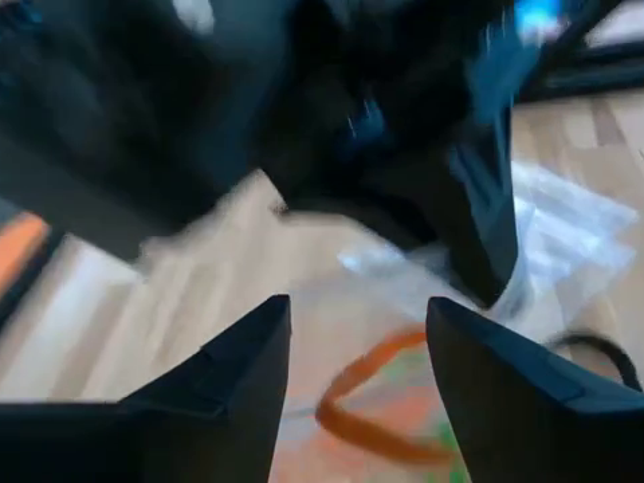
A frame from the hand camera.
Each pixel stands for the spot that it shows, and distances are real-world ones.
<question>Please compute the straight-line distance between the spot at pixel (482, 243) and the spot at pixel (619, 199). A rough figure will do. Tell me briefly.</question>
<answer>About 30 cm.</answer>
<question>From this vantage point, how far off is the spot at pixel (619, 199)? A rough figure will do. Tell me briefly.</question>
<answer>Looks like 35 cm.</answer>
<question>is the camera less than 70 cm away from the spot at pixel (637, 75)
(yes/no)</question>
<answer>yes</answer>
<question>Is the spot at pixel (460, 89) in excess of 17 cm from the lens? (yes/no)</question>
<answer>no</answer>
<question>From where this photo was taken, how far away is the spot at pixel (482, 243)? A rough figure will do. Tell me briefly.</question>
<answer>Approximately 12 cm.</answer>
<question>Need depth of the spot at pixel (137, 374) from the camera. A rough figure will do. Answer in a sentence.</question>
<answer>The spot at pixel (137, 374) sits about 35 cm away.</answer>
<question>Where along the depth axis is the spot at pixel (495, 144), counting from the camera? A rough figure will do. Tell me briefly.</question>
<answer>About 12 cm from the camera.</answer>
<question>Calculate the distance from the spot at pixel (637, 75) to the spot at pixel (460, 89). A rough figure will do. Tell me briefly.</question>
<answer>roughly 45 cm</answer>
